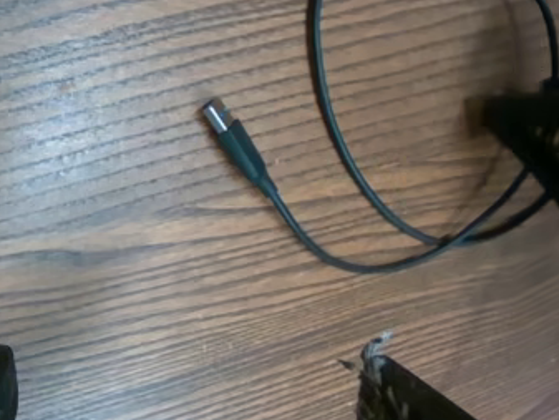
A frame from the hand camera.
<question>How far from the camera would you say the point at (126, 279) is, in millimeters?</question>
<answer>223 mm</answer>
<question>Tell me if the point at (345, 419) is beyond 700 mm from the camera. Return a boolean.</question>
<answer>False</answer>
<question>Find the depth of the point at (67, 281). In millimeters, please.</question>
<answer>210 mm</answer>
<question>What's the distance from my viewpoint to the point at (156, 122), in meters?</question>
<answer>0.225 m</answer>
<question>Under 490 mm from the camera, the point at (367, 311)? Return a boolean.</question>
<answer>True</answer>
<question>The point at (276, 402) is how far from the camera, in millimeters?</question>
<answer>266 mm</answer>
